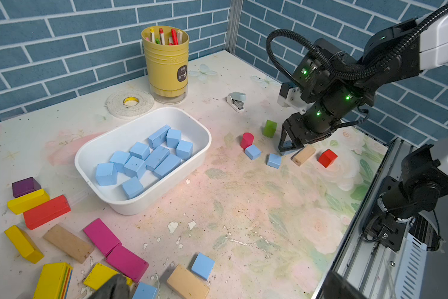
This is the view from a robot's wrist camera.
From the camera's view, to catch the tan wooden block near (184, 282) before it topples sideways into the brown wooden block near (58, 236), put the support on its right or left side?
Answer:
left
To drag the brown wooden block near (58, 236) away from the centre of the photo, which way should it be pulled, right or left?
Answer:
left
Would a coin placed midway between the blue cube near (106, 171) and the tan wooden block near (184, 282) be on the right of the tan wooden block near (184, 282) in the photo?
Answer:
no
